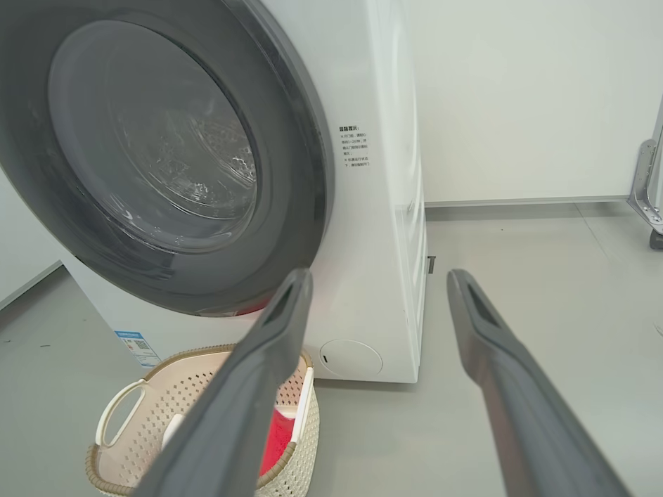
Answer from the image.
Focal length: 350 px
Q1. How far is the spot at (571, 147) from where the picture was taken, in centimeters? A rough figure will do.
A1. about 85 cm

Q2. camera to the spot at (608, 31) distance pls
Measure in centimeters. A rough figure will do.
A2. about 71 cm

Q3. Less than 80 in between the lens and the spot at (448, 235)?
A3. yes

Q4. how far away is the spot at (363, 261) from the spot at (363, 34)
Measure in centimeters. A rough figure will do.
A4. about 25 cm

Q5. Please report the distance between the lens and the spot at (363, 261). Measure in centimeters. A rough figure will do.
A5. about 46 cm

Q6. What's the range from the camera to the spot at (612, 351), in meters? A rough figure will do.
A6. about 0.57 m

